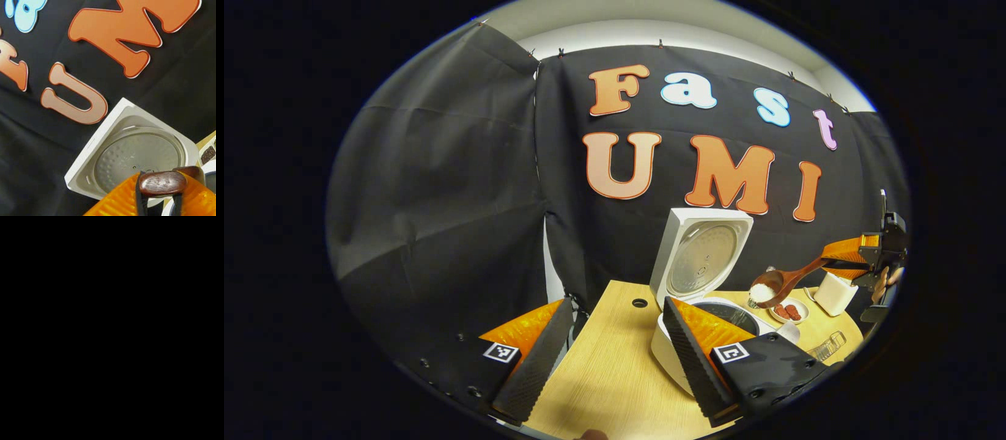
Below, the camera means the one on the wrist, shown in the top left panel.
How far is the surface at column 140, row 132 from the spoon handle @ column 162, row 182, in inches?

9 inches

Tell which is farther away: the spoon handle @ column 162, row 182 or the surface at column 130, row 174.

It's the surface at column 130, row 174.

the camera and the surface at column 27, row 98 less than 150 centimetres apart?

yep

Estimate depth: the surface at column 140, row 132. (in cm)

It's about 35 centimetres away.

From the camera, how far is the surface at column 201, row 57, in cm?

The depth is 56 centimetres.

